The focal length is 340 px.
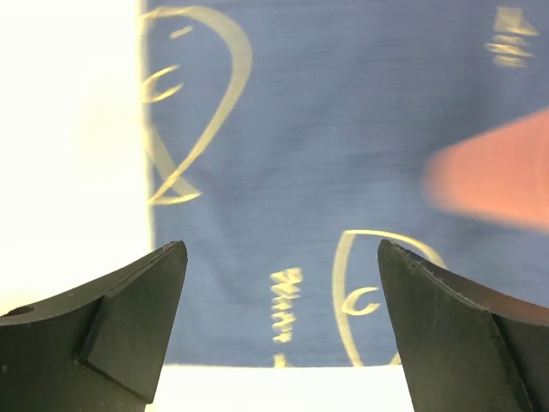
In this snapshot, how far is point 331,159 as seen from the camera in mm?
358

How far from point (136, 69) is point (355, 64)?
0.234 metres

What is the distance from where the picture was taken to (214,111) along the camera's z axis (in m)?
0.359

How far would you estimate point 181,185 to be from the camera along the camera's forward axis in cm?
36.5

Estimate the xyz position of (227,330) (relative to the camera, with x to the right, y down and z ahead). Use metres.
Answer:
(-0.058, 0.139, 0.377)

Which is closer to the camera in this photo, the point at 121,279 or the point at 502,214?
the point at 121,279

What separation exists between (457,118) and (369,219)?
0.140 m

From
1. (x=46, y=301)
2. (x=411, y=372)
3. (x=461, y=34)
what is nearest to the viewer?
(x=46, y=301)

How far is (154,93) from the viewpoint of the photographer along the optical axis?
359mm

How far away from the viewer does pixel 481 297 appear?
0.082 metres

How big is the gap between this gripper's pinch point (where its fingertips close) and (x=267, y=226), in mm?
217

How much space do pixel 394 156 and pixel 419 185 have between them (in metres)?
0.042

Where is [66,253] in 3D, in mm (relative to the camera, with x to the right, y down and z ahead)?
(-242, 54, 377)

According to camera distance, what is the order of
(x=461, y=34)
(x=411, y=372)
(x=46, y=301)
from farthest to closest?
1. (x=461, y=34)
2. (x=411, y=372)
3. (x=46, y=301)

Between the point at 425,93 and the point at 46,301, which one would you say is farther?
the point at 425,93

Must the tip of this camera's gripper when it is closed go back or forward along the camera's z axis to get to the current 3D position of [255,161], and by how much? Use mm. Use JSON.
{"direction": "forward", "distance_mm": 212}

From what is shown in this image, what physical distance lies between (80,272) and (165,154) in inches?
6.61

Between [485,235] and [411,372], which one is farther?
[485,235]

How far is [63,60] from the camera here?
1.184ft

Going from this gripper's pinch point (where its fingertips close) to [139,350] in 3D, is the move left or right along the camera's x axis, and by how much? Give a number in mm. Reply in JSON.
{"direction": "left", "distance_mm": 44}

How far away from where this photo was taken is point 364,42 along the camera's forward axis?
0.348 metres

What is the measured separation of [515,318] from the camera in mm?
65

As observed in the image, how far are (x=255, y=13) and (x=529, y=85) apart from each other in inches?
11.71

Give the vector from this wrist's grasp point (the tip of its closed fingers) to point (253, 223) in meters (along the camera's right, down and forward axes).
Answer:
(-0.029, -0.001, 0.217)

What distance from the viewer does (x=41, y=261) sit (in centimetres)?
37.9

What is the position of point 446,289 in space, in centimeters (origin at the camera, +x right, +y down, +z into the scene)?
(4.4, 2.2, 8.8)

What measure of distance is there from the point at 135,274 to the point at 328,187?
279 mm
